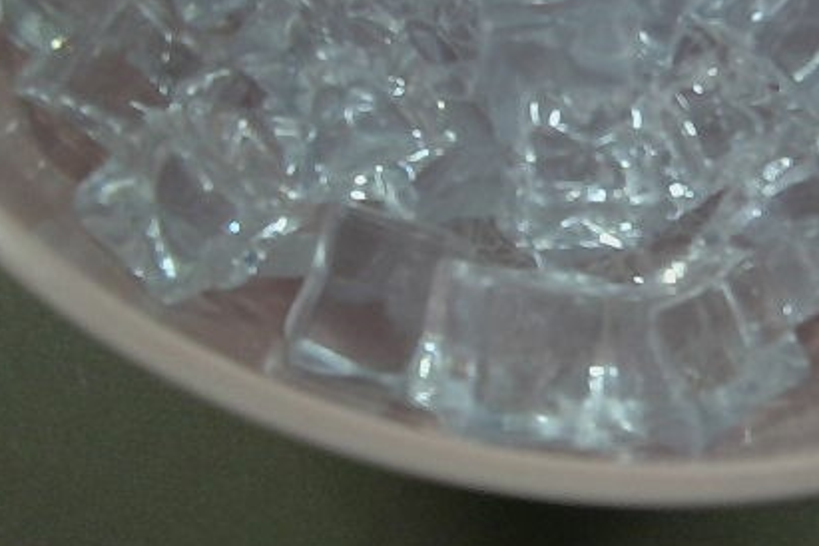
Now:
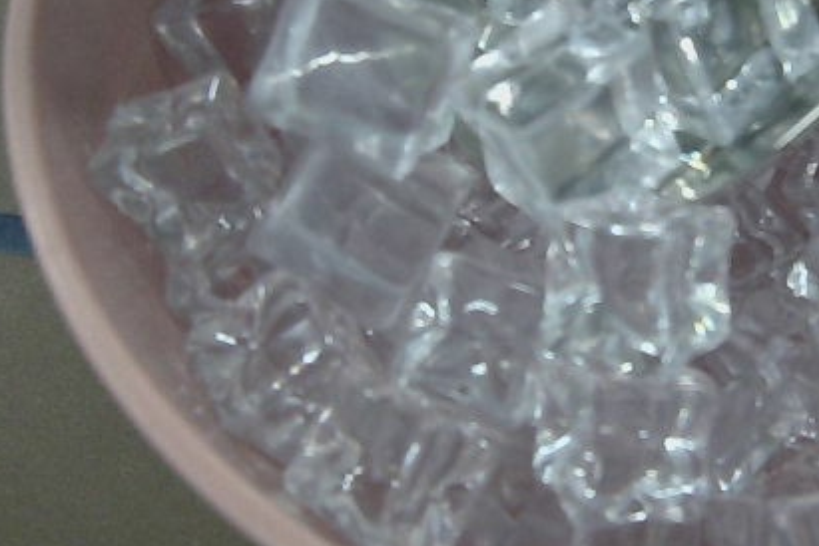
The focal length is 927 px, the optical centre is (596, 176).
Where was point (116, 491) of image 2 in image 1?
out of view
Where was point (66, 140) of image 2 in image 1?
out of view
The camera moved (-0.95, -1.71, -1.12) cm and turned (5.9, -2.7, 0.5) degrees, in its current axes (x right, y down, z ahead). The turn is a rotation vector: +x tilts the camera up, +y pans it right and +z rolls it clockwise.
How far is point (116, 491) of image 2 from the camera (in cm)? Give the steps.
In image 1: out of view, so can't triangulate
Estimated depth ≈ 18.6 cm
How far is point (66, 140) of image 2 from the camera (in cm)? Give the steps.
In image 1: out of view, so can't triangulate
Estimated depth ≈ 12.0 cm
